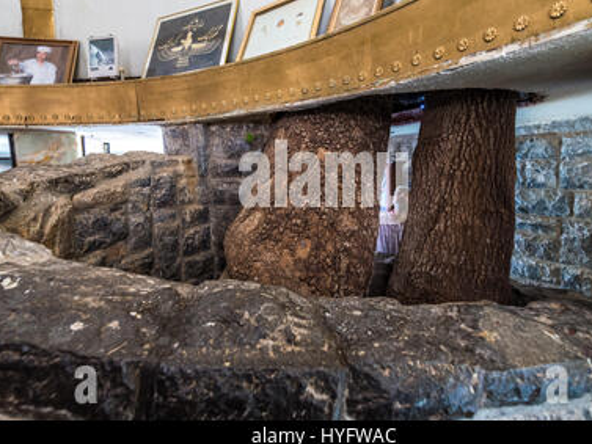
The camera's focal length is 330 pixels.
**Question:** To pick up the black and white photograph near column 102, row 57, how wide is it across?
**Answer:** ~0.14 meters

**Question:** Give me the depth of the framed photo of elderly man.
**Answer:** ~1.60 meters

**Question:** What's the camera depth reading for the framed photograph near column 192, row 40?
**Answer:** ~1.47 meters

